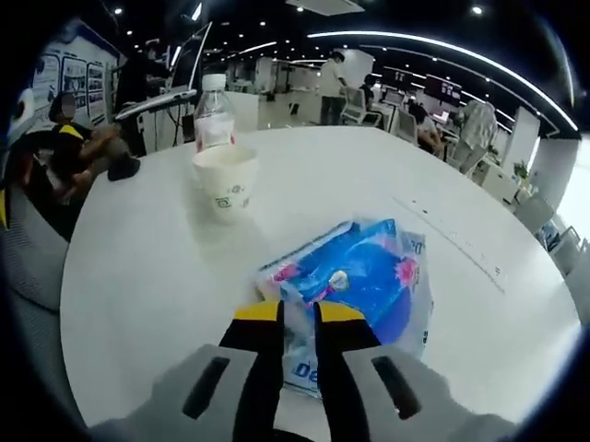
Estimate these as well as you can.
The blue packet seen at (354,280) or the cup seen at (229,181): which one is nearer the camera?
the blue packet
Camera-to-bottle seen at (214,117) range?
8.2 in
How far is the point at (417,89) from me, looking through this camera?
84.9 in
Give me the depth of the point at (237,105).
63.6 in
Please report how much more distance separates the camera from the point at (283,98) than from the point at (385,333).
176.6 in
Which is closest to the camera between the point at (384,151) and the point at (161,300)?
the point at (161,300)
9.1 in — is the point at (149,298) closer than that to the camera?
yep
